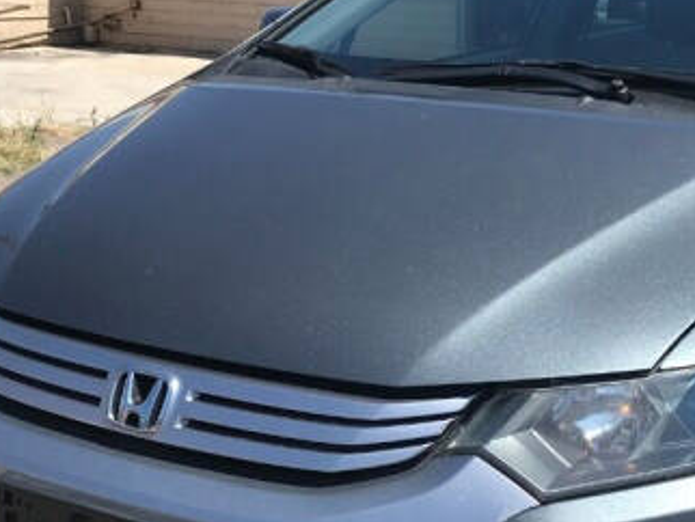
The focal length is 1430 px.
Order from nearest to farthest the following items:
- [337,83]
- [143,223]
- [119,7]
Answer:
1. [143,223]
2. [337,83]
3. [119,7]

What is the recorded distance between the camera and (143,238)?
2.51 meters

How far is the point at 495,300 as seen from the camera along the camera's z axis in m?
2.15

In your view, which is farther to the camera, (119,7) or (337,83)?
(119,7)

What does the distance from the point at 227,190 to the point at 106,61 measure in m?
15.4

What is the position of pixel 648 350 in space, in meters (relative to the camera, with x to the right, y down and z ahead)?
(0.44, 0.13, 2.04)

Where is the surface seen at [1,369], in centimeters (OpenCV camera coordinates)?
(-57, 18, 241)

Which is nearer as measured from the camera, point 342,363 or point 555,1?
point 342,363

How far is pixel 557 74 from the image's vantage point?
9.68ft

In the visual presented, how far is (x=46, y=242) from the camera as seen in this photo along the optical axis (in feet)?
8.56

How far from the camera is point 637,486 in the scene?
196cm

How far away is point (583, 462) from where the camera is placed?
198 centimetres

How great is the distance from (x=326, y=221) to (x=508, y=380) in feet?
1.78

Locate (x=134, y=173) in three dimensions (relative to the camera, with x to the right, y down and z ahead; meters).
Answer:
(-0.40, -0.16, 2.78)

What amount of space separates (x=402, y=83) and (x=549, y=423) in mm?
1253

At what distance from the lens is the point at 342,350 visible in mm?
2121

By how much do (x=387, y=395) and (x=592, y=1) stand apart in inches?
61.1

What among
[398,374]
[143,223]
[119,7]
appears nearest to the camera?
[398,374]

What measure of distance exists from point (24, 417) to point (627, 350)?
97 centimetres

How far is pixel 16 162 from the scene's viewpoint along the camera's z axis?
923 cm

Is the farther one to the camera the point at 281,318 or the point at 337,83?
the point at 337,83

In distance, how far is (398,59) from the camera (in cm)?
327

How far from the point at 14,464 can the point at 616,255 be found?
3.27ft
